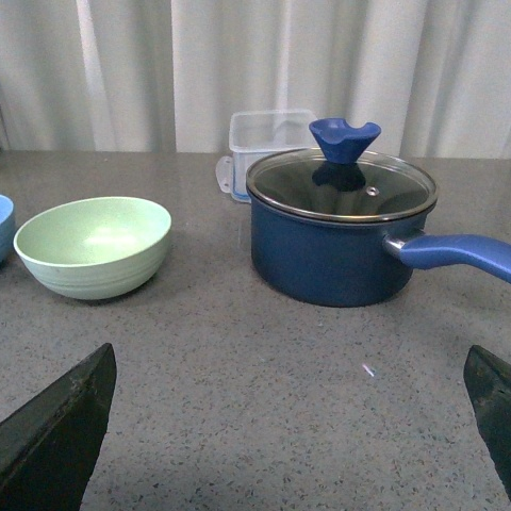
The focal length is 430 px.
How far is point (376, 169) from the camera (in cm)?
39.6
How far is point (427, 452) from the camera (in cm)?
24.7
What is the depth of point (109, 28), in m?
0.653
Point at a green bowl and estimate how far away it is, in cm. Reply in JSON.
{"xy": [92, 249], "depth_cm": 43.1}
